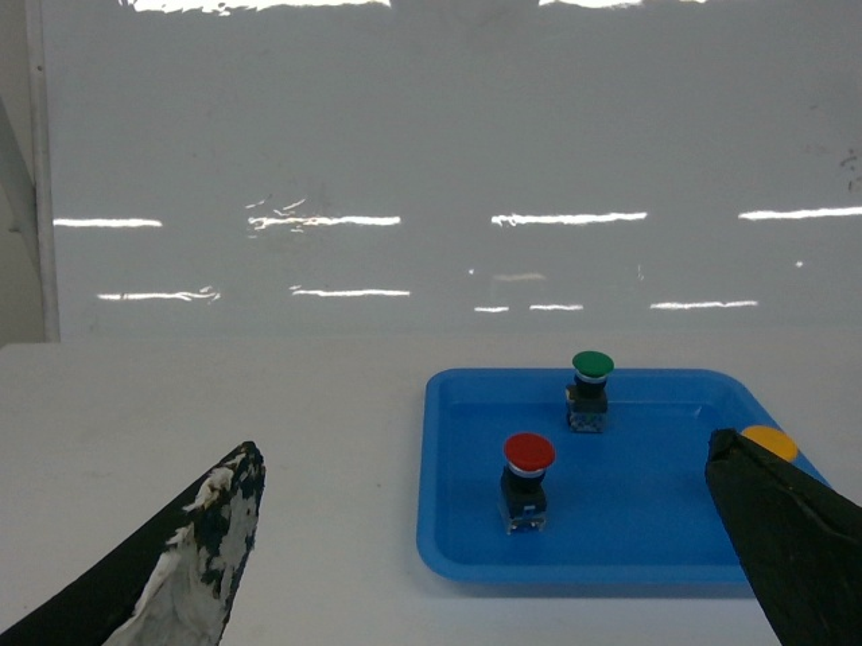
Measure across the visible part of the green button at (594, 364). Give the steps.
Actual size ≈ 3.7 cm
Edge pixels: (573, 364), (613, 364)
Size in pixels = 613 - 573 = 40 px
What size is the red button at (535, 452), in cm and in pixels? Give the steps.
Actual size ≈ 3.6 cm
Edge pixels: (504, 452), (554, 452)
Size in pixels = 554 - 504 = 50 px
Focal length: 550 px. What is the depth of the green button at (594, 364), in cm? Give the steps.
Depth = focal length · actual size / size in pixels = 550 · 3.7 / 40 = 50.9 cm
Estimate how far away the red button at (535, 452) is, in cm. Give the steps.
Depth = focal length · actual size / size in pixels = 550 · 3.6 / 50 = 39.6 cm
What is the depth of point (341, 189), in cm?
69.1
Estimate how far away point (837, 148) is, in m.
0.715
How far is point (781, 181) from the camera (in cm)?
71.4
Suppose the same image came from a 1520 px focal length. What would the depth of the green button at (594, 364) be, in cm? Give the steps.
Depth = focal length · actual size / size in pixels = 1520 · 3.7 / 40 = 140.6 cm
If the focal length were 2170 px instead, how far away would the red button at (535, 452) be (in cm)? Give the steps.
Depth = focal length · actual size / size in pixels = 2170 · 3.6 / 50 = 156.2 cm
